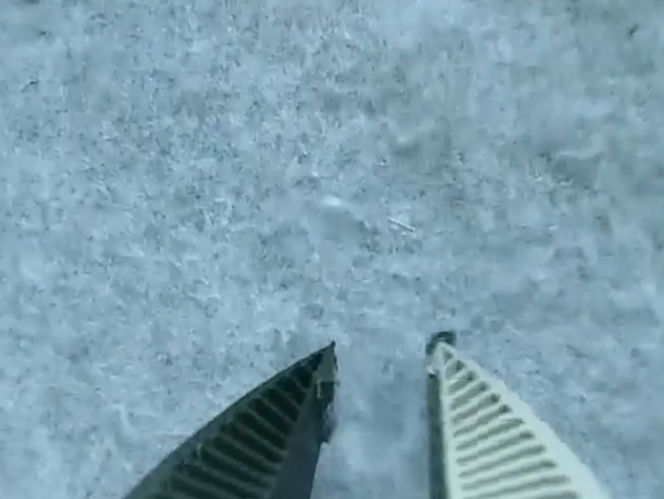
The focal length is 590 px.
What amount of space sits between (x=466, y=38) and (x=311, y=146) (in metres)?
0.043

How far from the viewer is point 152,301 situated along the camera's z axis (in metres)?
0.151

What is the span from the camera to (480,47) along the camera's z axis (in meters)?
0.136

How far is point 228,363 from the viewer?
0.143m

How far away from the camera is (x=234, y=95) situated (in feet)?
0.499

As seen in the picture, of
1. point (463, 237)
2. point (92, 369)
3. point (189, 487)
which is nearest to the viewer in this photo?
point (189, 487)

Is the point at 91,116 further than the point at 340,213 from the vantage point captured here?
Yes

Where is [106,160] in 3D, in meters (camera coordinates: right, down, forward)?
(-0.059, -0.023, 0.160)

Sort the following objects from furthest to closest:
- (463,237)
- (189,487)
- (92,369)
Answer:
1. (92,369)
2. (463,237)
3. (189,487)

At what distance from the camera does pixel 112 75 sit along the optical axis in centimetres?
16.3

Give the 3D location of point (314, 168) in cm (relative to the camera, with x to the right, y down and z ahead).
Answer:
(-0.4, -1.9, 14.3)

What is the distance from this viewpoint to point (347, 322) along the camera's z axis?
0.136 m

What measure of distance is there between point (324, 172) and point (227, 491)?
3.03 inches

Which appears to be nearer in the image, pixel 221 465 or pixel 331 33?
pixel 221 465

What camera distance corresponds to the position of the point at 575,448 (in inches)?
4.70

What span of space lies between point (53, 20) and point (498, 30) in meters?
0.122

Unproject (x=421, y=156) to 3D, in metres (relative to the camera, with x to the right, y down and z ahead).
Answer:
(0.021, -0.021, 0.136)

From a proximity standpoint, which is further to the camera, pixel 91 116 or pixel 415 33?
pixel 91 116

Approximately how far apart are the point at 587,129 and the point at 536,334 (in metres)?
0.045

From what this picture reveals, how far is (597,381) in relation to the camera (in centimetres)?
12.0

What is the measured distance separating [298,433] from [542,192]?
0.237 ft

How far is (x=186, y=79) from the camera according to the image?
0.157m

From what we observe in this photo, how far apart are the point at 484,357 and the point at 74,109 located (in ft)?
0.413
